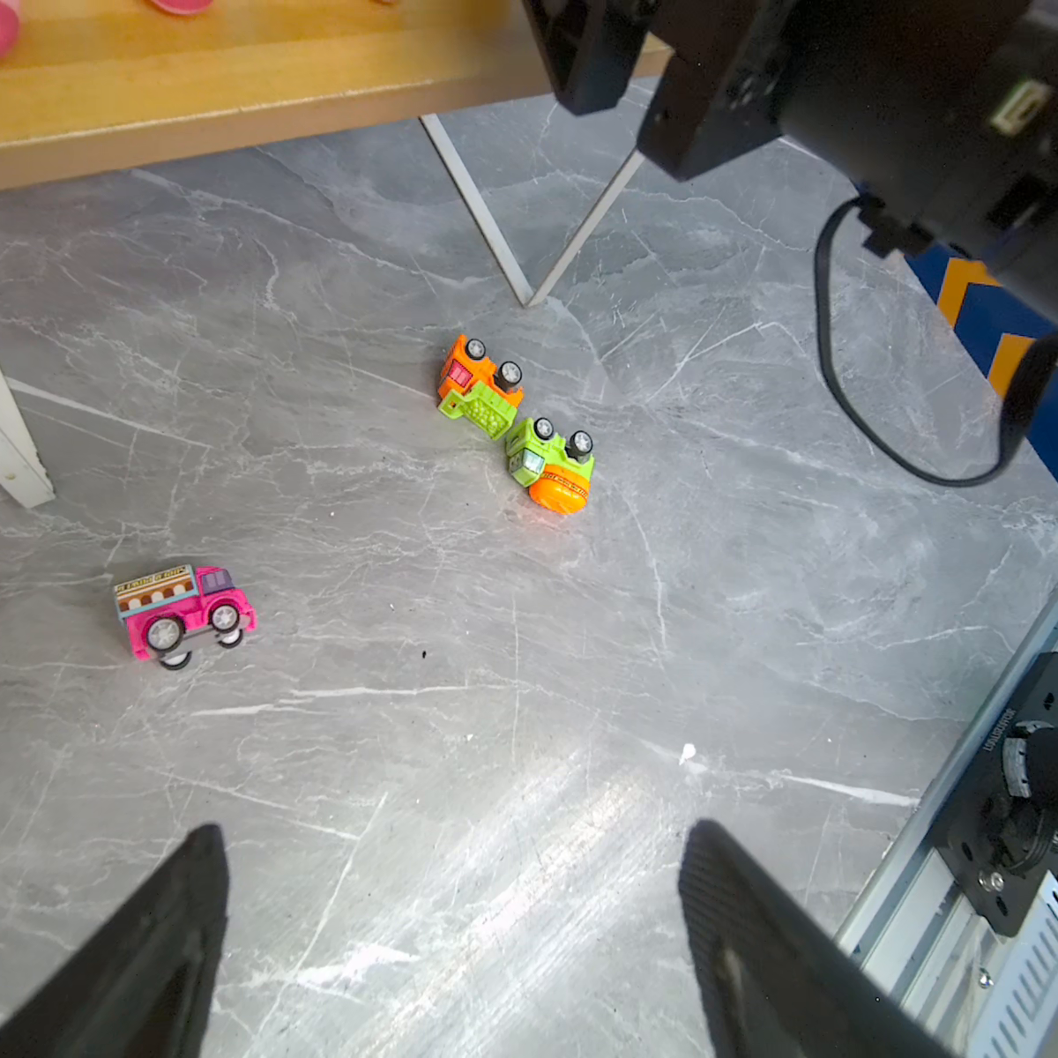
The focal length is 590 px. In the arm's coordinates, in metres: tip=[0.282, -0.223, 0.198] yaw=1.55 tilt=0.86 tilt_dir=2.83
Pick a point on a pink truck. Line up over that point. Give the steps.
Pink truck: at (182, 607)
Where the gripper would land: (317, 788)
Offset right in the picture ≈ -0.060 m
Offset up in the picture ≈ 0.067 m
Picture right, in the arm's axes = (cos(yaw), sin(yaw)) = (cos(1.55), sin(1.55)) = (0.021, 1.000)
Picture up, in the arm's axes = (-sin(yaw), cos(yaw)) = (-1.000, 0.021)
Move = offset right * picture right + offset up * picture up = -0.060 * (0.021, 1.000) + 0.067 * (-1.000, 0.021) = (-0.068, -0.059) m
Goal = tip + move = (0.282, -0.223) + (-0.068, -0.059) = (0.214, -0.282) m
Distance to move = sqrt((-0.068)^2 + (-0.059)^2) = 0.090 m
Lined up to begin with (within 0.02 m)? 0.090 >= 0.02, so no
